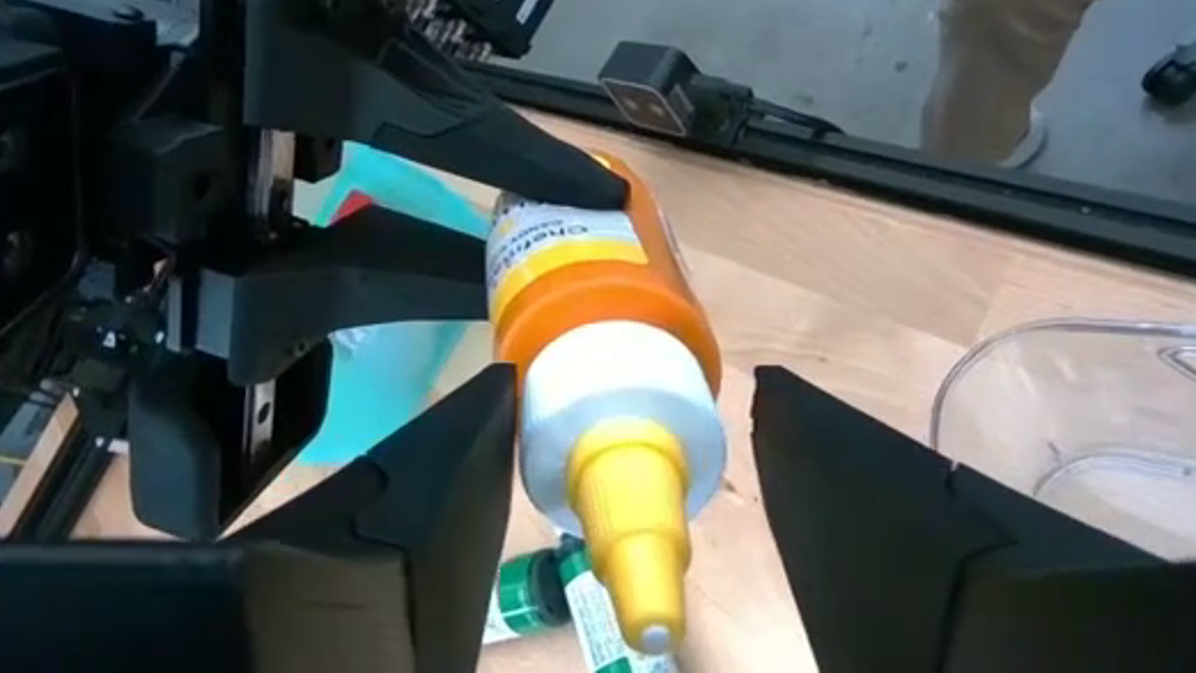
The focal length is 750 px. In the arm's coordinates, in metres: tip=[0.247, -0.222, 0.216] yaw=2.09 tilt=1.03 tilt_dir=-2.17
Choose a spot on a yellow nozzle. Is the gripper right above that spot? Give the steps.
Yellow nozzle: at (630, 522)
Spot straight below the gripper: (631, 396)
Offset right in the picture ~ 0.006 m
Offset up in the picture ~ -0.021 m
Picture right, in the arm's axes = (cos(yaw), sin(yaw)) = (cos(2.09), sin(2.09)) = (-0.496, 0.868)
Picture up, in the arm's axes = (-sin(yaw), cos(yaw)) = (-0.868, -0.496)
Move = offset right * picture right + offset up * picture up = 0.006 * (-0.496, 0.868) + (-0.021) * (-0.868, -0.496) = (0.015, 0.016) m
Target = tip + move = (0.247, -0.222) + (0.015, 0.016) = (0.262, -0.206) m
Length of the move = sqrt(0.015**2 + 0.016**2) = 0.022 m
Lined up (within 0.02 m)? 0.022 >= 0.02, so no
